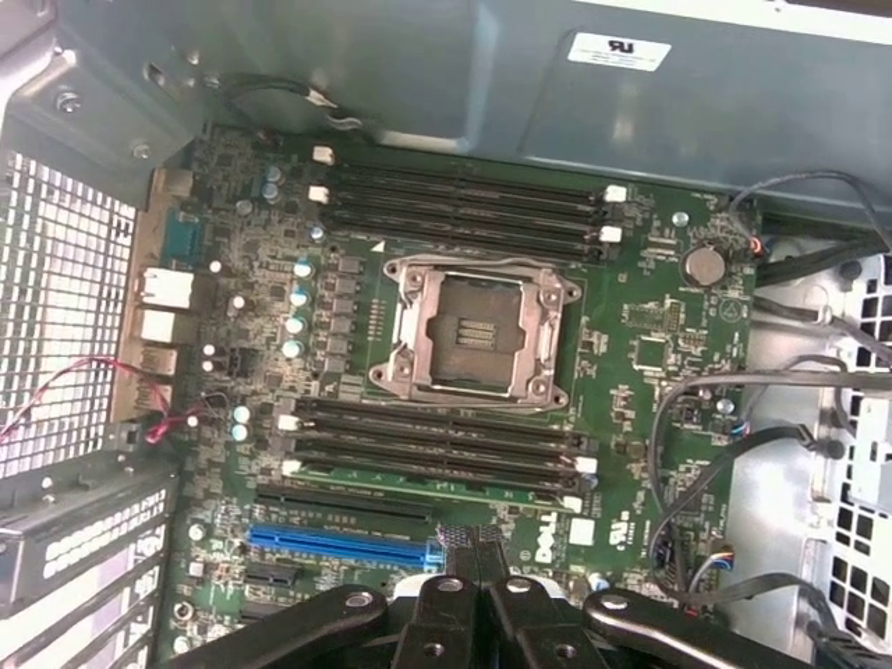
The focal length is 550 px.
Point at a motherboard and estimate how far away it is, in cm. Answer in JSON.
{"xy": [423, 342], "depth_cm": 28.1}
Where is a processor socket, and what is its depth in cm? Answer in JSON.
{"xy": [478, 321], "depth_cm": 28.8}
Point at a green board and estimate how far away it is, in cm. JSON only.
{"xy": [643, 331], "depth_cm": 29.1}
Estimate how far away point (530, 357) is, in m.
0.284
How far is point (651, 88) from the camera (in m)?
0.202
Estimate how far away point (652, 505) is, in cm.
28.8
